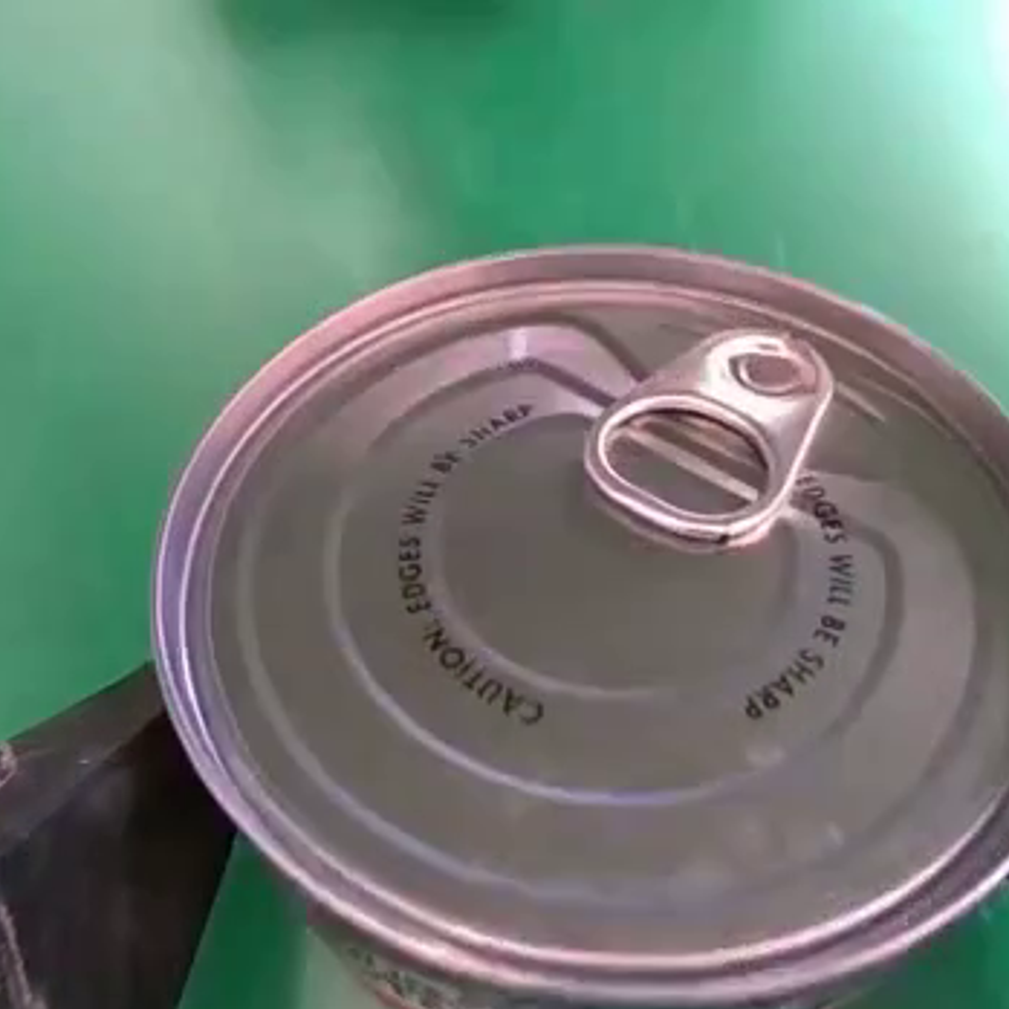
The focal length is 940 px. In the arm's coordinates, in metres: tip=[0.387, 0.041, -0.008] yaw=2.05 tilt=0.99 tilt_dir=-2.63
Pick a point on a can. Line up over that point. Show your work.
Can: at (631, 602)
Where the gripper would land: (627, 682)
Gap right in the image ~ 0.000 m
Gap up in the image ~ -0.007 m, ignoring height (the point only appears above the landing spot because of the viewpoint)
Image right, in the arm's axes = (cos(yaw), sin(yaw)) = (cos(2.05), sin(2.05)) = (-0.461, 0.887)
Image up, in the arm's axes = (-sin(yaw), cos(yaw)) = (-0.887, -0.461)
Move = gap right * image right + gap up * image up = 0.000 * (-0.461, 0.887) + (-0.007) * (-0.887, -0.461) = (0.006, 0.003) m
New position = tip + move = (0.387, 0.041) + (0.006, 0.003) = (0.393, 0.044) m
Length of the move = sqrt(0.006**2 + 0.003**2) = 0.007 m
Lined up to begin with (within 0.02 m)? 0.007 < 0.02, so yes
